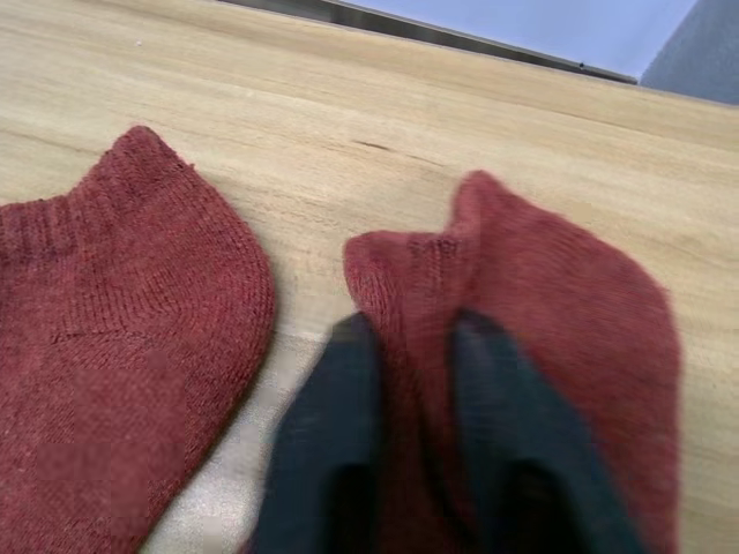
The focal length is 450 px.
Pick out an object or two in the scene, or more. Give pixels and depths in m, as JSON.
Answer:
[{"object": "outermost red sock", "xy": [543, 346], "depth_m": 0.093}]

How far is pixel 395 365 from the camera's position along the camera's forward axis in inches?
3.43

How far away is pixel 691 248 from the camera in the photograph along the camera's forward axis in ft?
0.415

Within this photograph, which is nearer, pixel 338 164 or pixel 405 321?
pixel 405 321

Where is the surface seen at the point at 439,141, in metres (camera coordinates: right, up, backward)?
(0.023, 0.042, -0.141)

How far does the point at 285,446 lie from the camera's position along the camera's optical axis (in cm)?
6.4

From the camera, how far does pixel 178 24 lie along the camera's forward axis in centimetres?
16.2

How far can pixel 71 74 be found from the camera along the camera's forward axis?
0.152m

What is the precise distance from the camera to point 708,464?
0.322 ft

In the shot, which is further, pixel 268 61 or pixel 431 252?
pixel 268 61

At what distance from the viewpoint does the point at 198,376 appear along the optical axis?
0.090 meters

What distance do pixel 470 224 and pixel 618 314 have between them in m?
0.038

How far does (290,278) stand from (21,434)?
6.3 centimetres

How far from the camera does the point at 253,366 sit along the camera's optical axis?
9.3cm

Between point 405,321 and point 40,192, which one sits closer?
point 405,321

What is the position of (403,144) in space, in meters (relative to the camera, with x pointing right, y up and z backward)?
(0.012, 0.041, -0.140)

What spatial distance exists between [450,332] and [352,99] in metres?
0.092

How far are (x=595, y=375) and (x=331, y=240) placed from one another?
7.1 cm
